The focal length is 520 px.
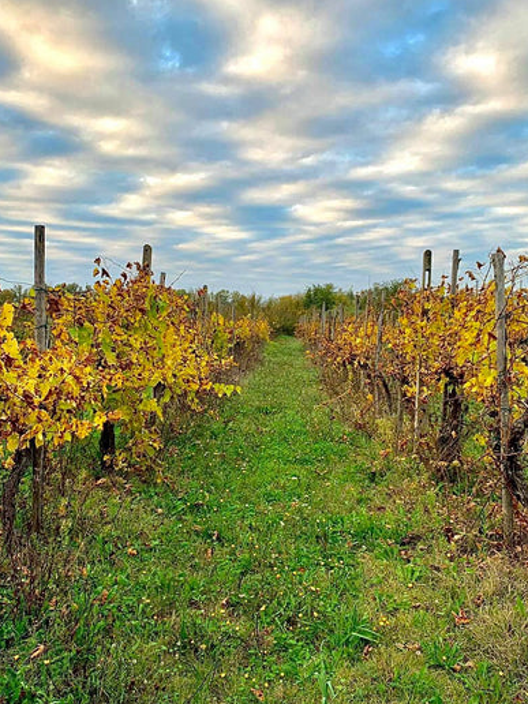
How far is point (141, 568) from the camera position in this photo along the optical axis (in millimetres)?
3945

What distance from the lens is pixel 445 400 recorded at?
6.15 metres

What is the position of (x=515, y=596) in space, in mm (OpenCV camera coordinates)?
(1659, 1620, 3385)

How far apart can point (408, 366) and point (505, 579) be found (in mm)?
4053

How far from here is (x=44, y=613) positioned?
9.76ft

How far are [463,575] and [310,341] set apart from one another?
23754 mm

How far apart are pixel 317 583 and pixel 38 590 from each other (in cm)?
197

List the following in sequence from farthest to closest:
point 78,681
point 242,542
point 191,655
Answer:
point 242,542 > point 191,655 > point 78,681

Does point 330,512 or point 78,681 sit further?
point 330,512

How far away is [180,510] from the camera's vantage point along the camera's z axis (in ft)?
16.9

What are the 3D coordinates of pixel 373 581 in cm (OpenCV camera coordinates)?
(83, 175, 392)

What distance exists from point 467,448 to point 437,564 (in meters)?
3.22

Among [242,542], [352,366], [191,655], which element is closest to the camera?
[191,655]

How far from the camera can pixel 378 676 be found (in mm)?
2857

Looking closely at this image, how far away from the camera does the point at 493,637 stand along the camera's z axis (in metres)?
3.01

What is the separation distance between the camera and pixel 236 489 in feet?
19.3

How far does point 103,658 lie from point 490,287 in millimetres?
4637

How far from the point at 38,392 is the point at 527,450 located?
3.62m

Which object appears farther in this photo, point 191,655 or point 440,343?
point 440,343

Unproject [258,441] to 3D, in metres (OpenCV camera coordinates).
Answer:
(-0.08, 1.37, 7.96)

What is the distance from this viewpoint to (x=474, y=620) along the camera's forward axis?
10.7 feet

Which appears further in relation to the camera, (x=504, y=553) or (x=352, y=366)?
(x=352, y=366)

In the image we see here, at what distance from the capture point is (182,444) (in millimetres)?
7516
